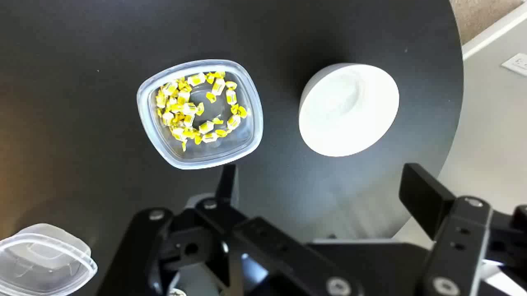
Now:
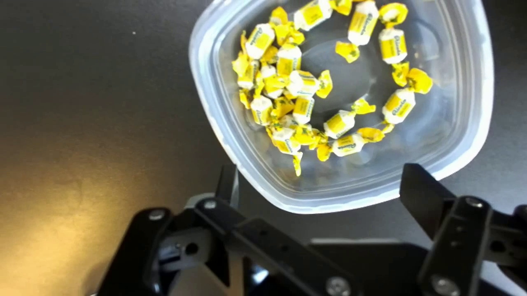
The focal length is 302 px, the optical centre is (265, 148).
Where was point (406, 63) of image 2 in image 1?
[237, 104]
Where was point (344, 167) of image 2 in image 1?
[207, 147]
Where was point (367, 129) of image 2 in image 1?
[219, 130]
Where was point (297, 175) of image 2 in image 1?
[183, 150]
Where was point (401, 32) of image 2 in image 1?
[234, 92]
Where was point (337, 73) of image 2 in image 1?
[206, 105]
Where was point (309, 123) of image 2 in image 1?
[191, 126]
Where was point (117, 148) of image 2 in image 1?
[71, 129]
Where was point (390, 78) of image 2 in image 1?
[230, 110]
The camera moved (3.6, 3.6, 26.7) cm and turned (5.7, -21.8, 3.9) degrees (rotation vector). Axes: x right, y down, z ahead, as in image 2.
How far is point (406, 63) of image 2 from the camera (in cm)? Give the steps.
In image 1: (237, 104)
Lens distortion: small
Without the rotation = (237, 104) rotated by (-5.7, 21.8, -3.9) degrees = (352, 132)
Shift in y = 132 - 63 = 69 px
Pixels from centre = 132 - 148 = -16 px
Depth = (focal length * move down - pixels from centre * move ahead) / shift = (302 * 3.6 - (-16) * 26.7) / 69 = (1087.2 - (-427.2)) / 69 = 1514.4 / 69 = 21.9 cm
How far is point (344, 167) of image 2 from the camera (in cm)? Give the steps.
In image 1: (207, 147)
Lens distortion: small
Without the rotation = (207, 147) rotated by (-5.7, 21.8, -3.9) degrees = (324, 177)
Shift in x = 324 - 344 = -20 px
Pixels from centre = 324 - 265 = 59 px
Depth = (focal length * move right - pixels from centre * move ahead) / shift = (302 * 3.6 - 59 * 26.7) / (-20) = (1087.2 - 1575.3) / (-20) = -488.1 / (-20) = 24.4 cm
